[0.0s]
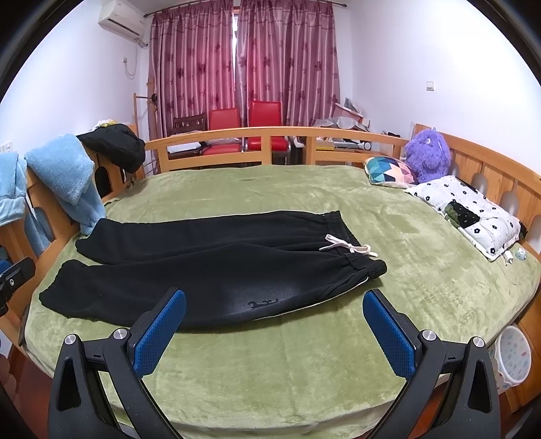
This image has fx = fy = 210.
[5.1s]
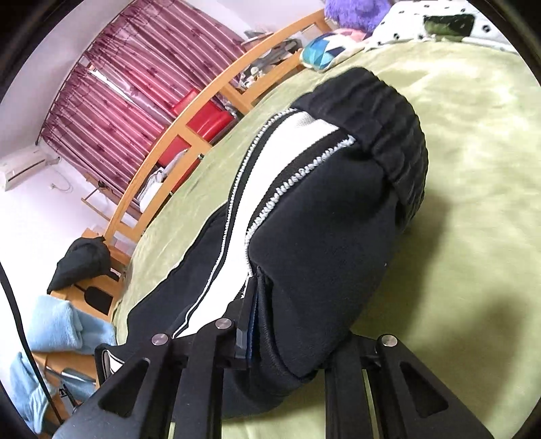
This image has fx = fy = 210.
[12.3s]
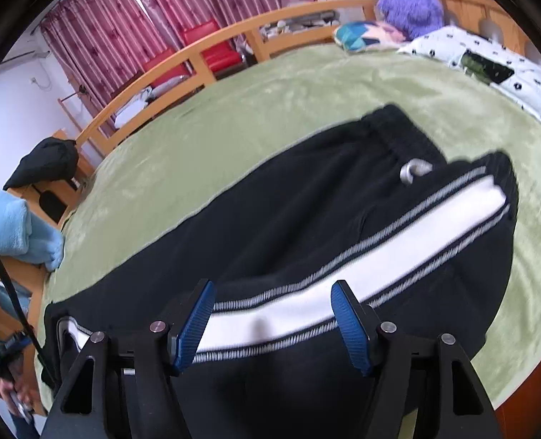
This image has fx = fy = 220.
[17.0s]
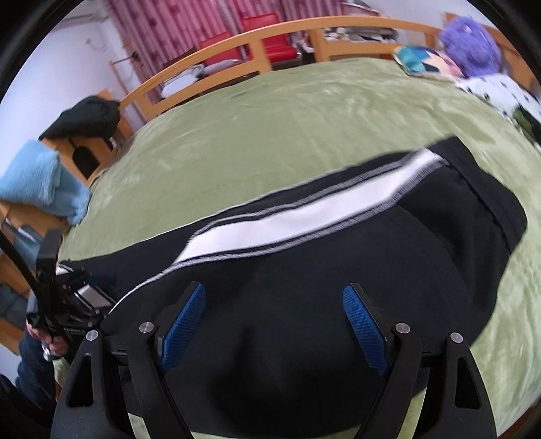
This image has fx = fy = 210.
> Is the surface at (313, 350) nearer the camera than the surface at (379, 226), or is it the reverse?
surface at (313, 350)
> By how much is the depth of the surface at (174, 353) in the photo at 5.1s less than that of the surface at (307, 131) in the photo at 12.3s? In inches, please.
11.9
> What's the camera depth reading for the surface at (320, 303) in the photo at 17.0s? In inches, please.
6.0
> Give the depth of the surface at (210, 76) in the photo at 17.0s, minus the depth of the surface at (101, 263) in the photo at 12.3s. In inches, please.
15.2
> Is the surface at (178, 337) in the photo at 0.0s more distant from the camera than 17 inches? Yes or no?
No
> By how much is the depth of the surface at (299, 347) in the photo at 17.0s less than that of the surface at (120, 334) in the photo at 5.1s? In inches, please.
18.1
